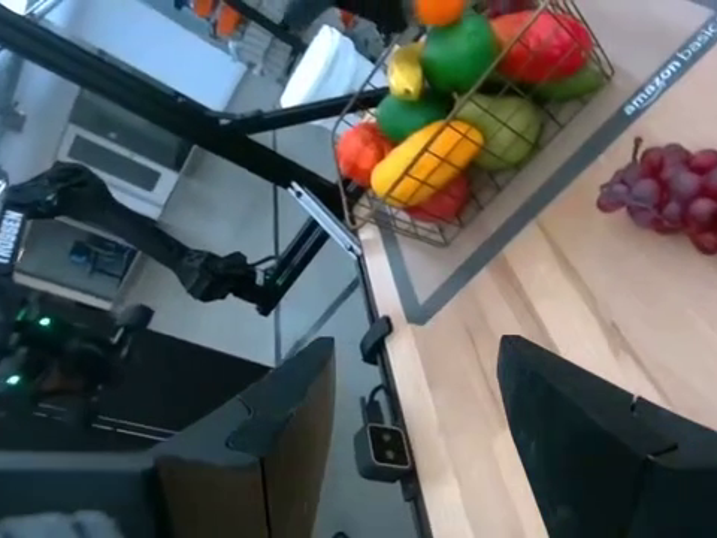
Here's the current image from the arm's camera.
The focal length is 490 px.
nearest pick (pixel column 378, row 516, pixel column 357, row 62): pixel column 378, row 516
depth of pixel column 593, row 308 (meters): 0.37
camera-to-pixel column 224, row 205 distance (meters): 4.79
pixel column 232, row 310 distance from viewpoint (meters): 3.70
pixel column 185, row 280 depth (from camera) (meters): 0.82
